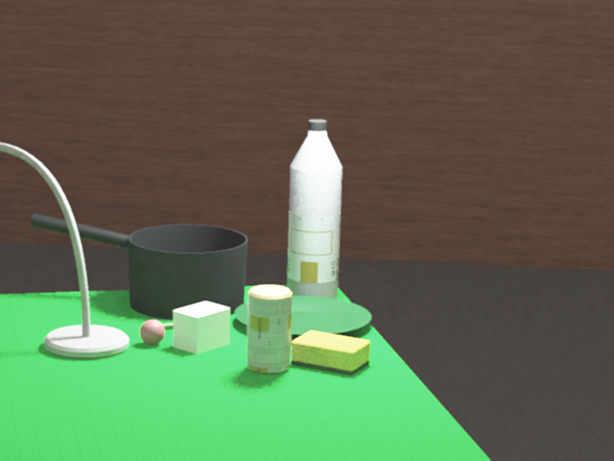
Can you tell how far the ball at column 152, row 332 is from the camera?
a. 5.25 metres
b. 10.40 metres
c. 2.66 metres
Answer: c
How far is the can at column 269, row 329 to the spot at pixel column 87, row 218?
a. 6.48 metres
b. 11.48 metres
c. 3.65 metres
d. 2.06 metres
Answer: c
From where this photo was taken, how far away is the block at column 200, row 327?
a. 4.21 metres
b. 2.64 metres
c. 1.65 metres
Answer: b
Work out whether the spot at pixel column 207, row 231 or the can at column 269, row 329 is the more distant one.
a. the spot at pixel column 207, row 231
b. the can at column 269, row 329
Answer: a
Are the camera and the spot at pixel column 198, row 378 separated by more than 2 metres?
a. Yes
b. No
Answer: a
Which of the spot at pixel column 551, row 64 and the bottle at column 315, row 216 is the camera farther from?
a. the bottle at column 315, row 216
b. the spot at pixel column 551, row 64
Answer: b
